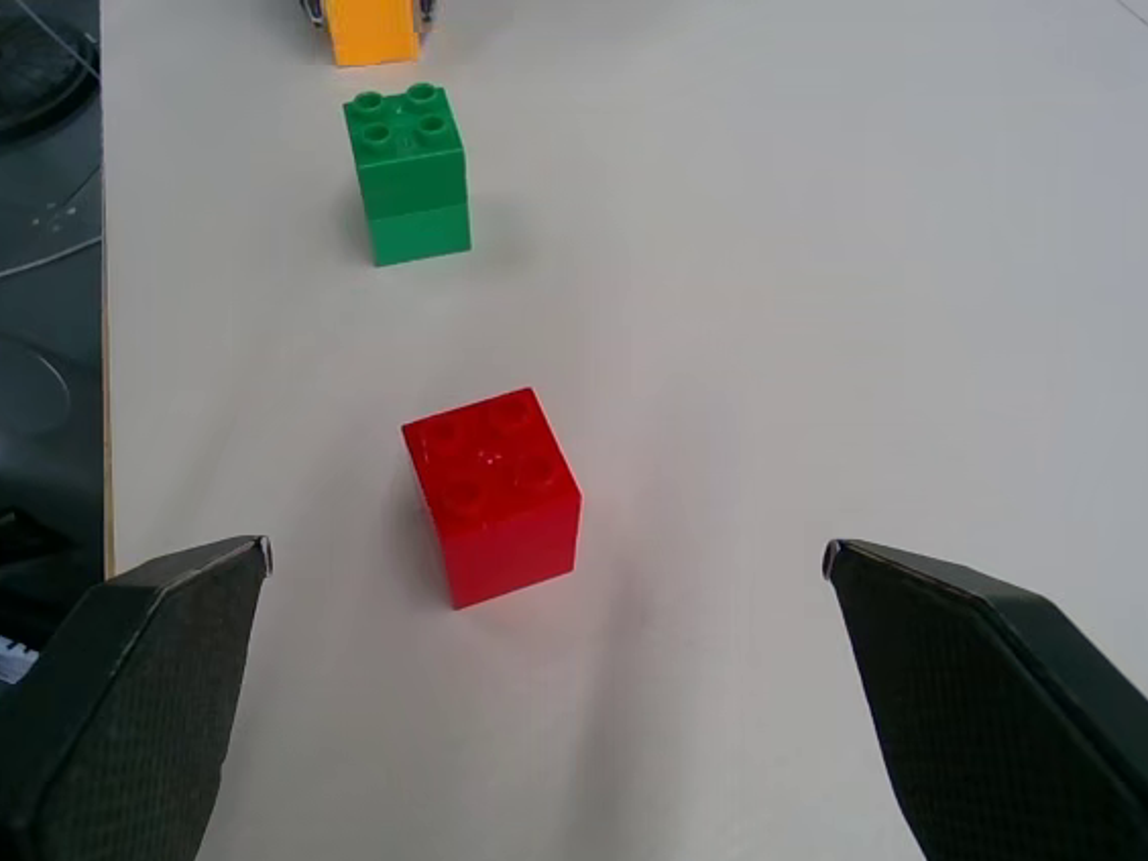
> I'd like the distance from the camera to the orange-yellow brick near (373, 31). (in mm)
301
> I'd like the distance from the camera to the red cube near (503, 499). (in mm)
165
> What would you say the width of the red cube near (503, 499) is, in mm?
30
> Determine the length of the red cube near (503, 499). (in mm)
45
